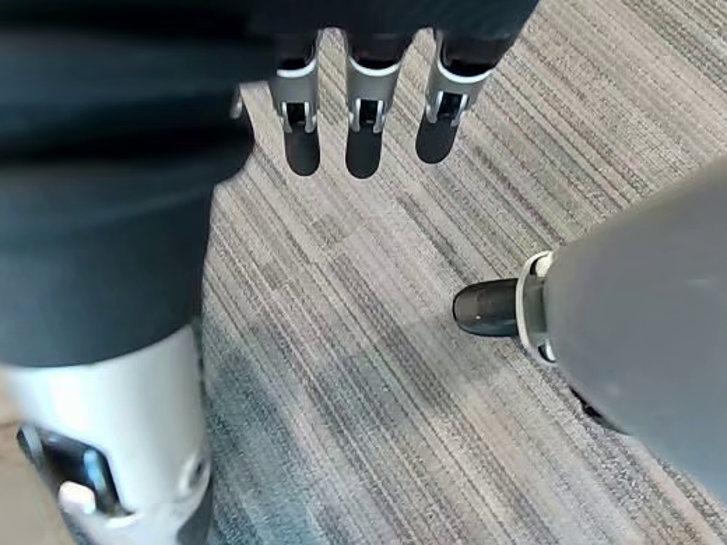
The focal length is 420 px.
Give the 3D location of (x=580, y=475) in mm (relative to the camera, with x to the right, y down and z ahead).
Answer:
(246, 232, 495)

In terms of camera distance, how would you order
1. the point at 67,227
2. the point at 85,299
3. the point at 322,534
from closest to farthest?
the point at 67,227
the point at 85,299
the point at 322,534

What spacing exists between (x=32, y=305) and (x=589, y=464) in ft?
1.849

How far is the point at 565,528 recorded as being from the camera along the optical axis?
0.488 metres

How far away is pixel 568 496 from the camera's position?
1.616ft

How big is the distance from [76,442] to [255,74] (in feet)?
0.434

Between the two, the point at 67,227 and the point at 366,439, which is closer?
the point at 67,227

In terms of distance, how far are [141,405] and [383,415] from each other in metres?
0.429

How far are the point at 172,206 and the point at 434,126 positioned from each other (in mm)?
115

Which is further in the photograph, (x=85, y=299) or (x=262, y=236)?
(x=262, y=236)

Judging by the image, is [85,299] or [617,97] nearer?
[85,299]

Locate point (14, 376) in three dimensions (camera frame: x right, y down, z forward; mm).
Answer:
(-102, 30, 116)

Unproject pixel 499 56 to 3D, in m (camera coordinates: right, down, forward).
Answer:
(0.037, -0.059, 0.117)

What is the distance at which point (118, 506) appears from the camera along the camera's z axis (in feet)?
0.490

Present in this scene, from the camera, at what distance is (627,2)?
0.592 metres

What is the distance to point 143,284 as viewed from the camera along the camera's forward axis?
0.083m

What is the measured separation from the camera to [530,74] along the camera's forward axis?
0.588 m

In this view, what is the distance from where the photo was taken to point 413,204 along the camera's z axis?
0.573 metres

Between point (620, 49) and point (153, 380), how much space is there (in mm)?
687

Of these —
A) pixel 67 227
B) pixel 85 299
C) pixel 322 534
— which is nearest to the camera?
pixel 67 227

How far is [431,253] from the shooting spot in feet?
1.828

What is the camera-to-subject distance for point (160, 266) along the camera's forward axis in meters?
0.082

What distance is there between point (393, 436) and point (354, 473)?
66 mm
